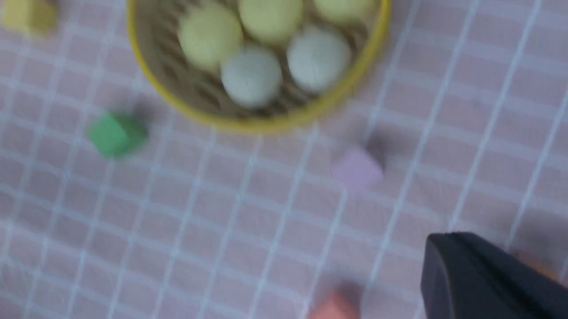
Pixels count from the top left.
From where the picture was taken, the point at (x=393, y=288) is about 14.8 inches away.
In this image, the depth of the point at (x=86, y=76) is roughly 17.0 inches.
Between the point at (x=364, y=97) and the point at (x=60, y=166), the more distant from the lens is the point at (x=60, y=166).
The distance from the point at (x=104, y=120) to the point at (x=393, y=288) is 12.4 inches.
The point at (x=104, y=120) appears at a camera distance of 15.2 inches.
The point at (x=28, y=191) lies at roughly 17.9 inches from the camera.
